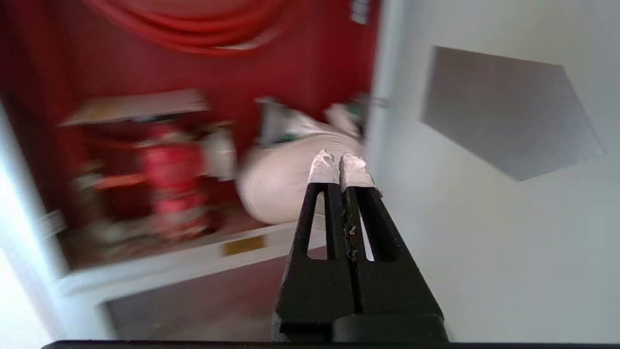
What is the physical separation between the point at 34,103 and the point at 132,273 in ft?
1.050

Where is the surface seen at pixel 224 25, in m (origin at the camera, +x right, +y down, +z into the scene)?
(-0.137, -0.240, 0.498)

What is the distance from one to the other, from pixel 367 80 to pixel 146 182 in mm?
512

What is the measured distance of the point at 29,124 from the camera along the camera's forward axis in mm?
454

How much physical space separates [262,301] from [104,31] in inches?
24.81

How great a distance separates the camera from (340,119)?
0.691m

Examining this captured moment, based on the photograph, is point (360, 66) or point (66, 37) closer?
point (66, 37)

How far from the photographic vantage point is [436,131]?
18.64 inches

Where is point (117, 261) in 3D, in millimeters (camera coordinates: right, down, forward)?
(-348, 156, 559)

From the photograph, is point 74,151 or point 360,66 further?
point 360,66

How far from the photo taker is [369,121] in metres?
0.614

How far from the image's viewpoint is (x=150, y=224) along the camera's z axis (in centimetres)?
62.1

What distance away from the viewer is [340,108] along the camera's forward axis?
699 mm

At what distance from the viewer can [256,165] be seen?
2.038 feet

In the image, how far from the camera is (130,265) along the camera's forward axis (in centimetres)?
56.3

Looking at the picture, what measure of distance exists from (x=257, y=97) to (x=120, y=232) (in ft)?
1.268

